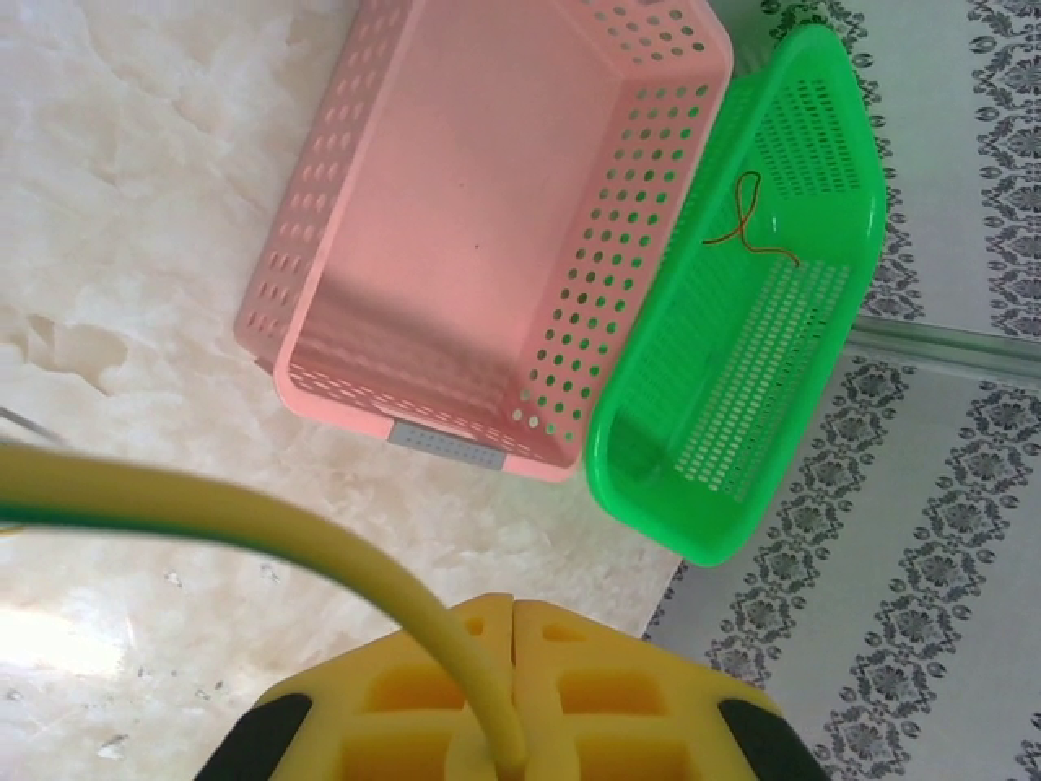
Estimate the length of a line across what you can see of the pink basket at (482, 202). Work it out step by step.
Physical size ≈ 21.5 cm
Opposite edges: (311, 134), (655, 268)
Size in pixels = √((655 − 311)² + (268 − 134)²) = 369 px
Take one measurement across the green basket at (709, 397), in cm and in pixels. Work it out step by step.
Physical size ≈ 37.6 cm
Opposite edges: (652, 538), (850, 65)
Size in pixels = √((850 − 652)² + (538 − 65)²) = 513 px
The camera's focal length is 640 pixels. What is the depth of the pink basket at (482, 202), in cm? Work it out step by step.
Depth = focal length × physical size ÷ size in pixels = 640 × 21.5 ÷ 369 = 37.3 cm
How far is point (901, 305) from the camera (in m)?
0.714
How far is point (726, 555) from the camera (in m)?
0.537
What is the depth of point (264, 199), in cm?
31.8
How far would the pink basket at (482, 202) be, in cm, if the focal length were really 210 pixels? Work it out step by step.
Depth = focal length × physical size ÷ size in pixels = 210 × 21.5 ÷ 369 = 12.2 cm
